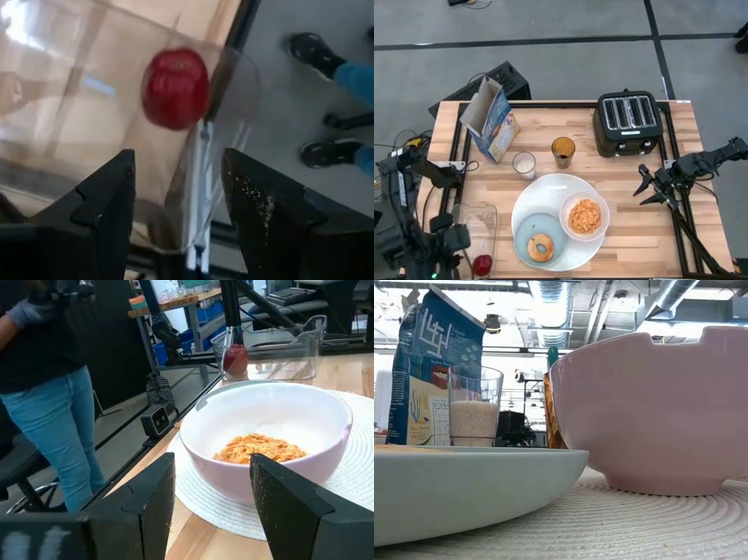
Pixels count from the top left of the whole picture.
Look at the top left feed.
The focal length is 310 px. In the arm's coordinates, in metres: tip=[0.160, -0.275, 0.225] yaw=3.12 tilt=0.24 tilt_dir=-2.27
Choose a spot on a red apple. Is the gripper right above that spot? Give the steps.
Red apple: at (175, 89)
Spot straight below the gripper: (127, 92)
Offset right in the image ≈ 0.036 m
Offset up in the image ≈ 0.011 m
Image right, in the arm's axes = (cos(yaw), sin(yaw)) = (cos(3.12), sin(3.12)) = (-1.000, 0.022)
Image up, in the arm's axes = (-sin(yaw), cos(yaw)) = (-0.022, -1.000)
Move = offset right * image right + offset up * image up = 0.036 * (-1.000, 0.022) + 0.011 * (-0.022, -1.000) = (-0.036, -0.010) m
New position = tip + move = (0.160, -0.275) + (-0.036, -0.010) = (0.124, -0.285) m
Length of the move = sqrt((-0.036)^2 + (-0.010)^2) = 0.037 m
Lined up (within 0.02 m)? 0.037 >= 0.02, so no
